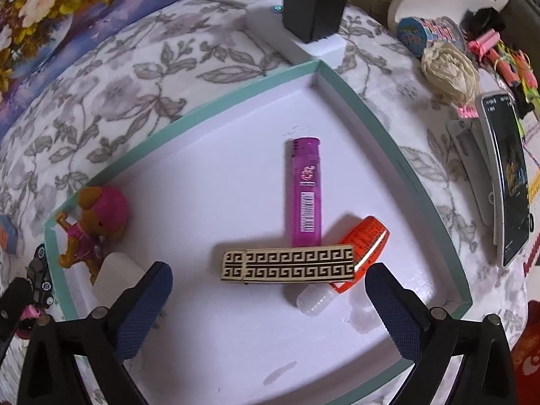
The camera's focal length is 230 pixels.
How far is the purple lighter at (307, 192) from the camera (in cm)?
15.6
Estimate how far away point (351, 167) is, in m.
0.168
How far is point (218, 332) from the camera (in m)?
0.142
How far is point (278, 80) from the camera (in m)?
0.168
